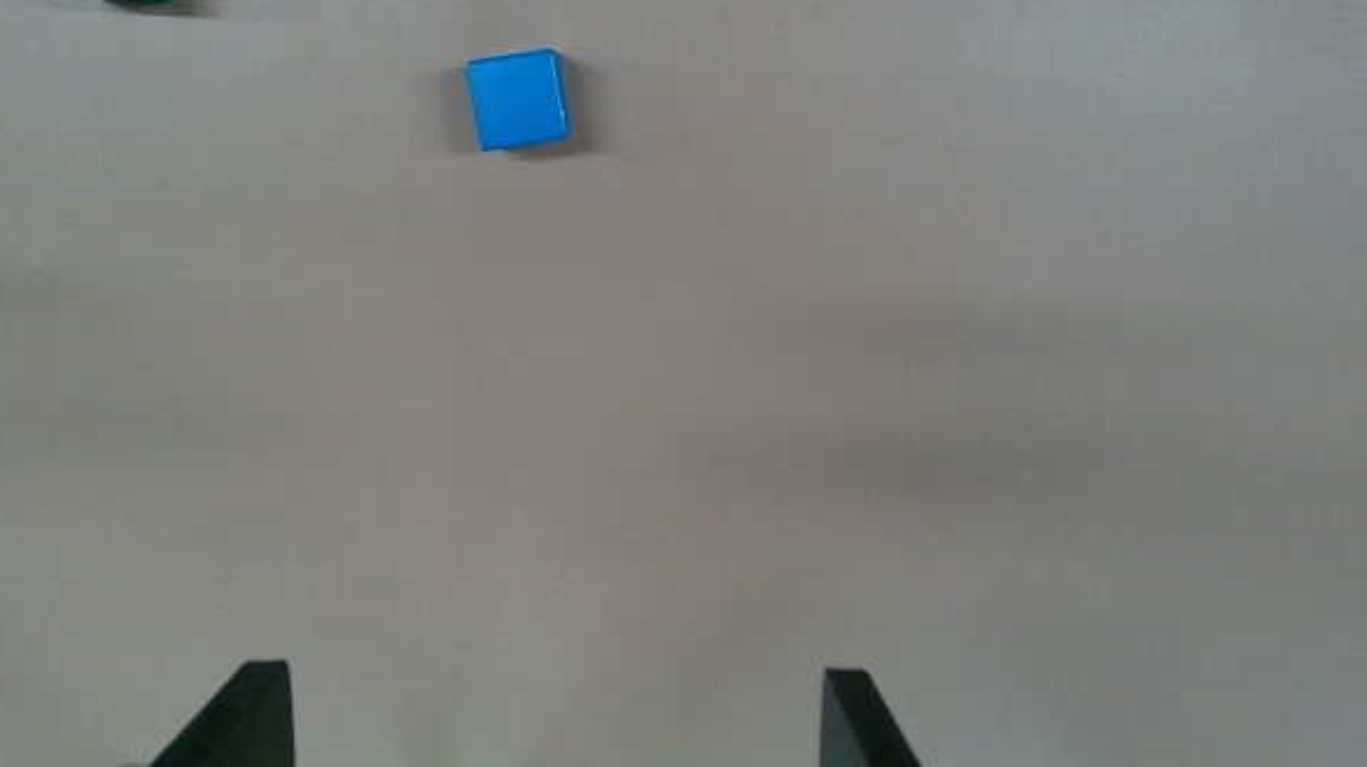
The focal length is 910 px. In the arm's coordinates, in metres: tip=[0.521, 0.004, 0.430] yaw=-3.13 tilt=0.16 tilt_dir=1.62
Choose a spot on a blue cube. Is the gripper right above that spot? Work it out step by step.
Blue cube: pixel (514, 87)
Spot straight below the gripper: (597, 270)
Error right in the image ≈ -0.043 m
Error up in the image ≈ 0.112 m
Image right, in the arm's axes = (cos(yaw), sin(yaw)) = (cos(-3.13), sin(-3.13)) = (-1.000, -0.012)
Image up, in the arm's axes = (-sin(yaw), cos(yaw)) = (0.012, -1.000)
Move = error right × image right + error up × image up = -0.043 × (-1.000, -0.012) + 0.112 × (0.012, -1.000) = (0.044, -0.111) m
New position = tip + move = (0.521, 0.004) + (0.044, -0.111) = (0.565, -0.107) m
Distance to move = √(0.044² + (-0.111)²) = 0.119 m
Lined up (within 0.02 m)? 0.119 ≥ 0.02, so no
